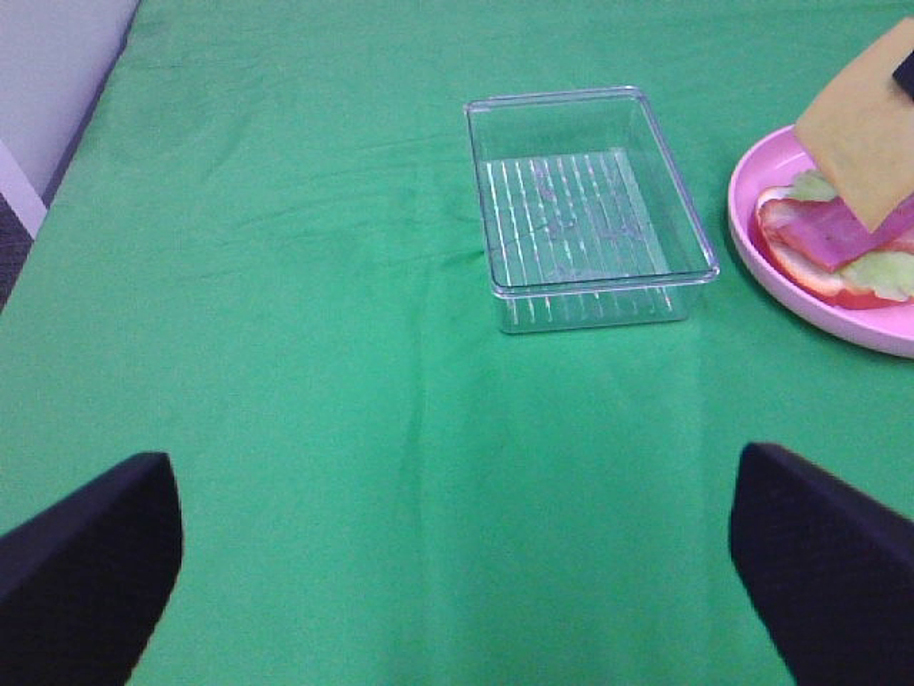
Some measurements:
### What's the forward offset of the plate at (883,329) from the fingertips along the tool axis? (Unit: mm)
Looks like 268 millimeters.

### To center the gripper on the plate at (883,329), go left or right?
That's right.

